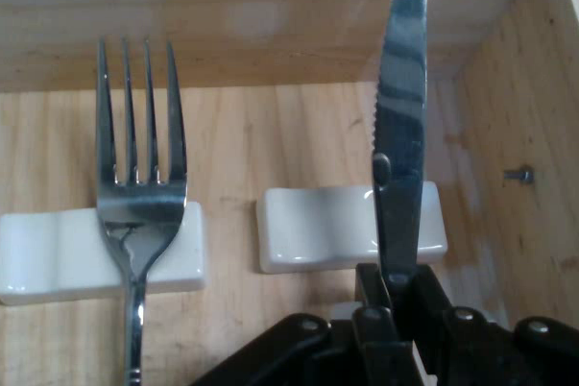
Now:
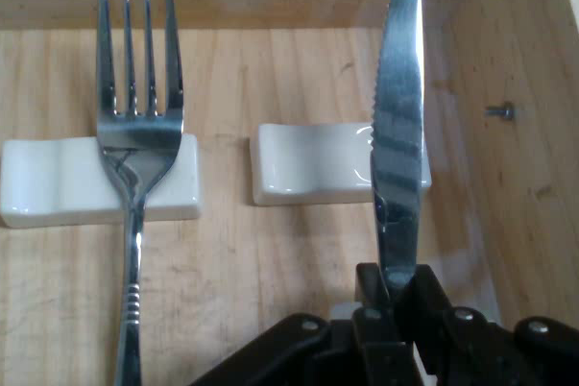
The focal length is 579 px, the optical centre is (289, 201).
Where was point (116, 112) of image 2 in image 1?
[117, 182]
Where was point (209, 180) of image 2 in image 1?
[214, 246]
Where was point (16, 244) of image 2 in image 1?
[13, 322]
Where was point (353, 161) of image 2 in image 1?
[364, 226]
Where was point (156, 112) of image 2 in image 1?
[159, 181]
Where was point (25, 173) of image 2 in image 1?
[22, 249]
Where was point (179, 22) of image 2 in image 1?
[181, 82]
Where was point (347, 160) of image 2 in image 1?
[358, 225]
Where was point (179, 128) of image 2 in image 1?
[181, 200]
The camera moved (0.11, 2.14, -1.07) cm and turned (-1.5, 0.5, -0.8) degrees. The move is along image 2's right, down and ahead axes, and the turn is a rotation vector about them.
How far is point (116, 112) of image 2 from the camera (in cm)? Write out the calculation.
In image 1: (117, 182)
Lens distortion: small
Without the rotation = (117, 182) rotated by (1.5, -0.5, 0.8) degrees = (112, 164)
Disparity in y = 164 - 112 = 52 px
Pixels from centre = 164 - 201 = -37 px
Depth = (focal length × move down - pixels from centre × move ahead) / disparity = (579 × 2.14 - (-37) × (-1.07)) / 52 = (1239.06 - 39.59) / 52 = 1199.47 / 52 = 23.1 cm
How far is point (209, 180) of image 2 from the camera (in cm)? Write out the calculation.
In image 1: (214, 246)
Lens distortion: small
Without the rotation = (214, 246) rotated by (1.5, -0.5, 0.8) degrees = (208, 230)
Disparity in y = 230 - 180 = 50 px
Pixels from centre = 230 - 201 = 29 px
Depth = (focal length × move down - pixels from centre × move ahead) / disparity = (579 × 2.14 - 29 × (-1.07)) / 50 = (1239.06 - (-31.03)) / 50 = 1270.09 / 50 = 25.4 cm
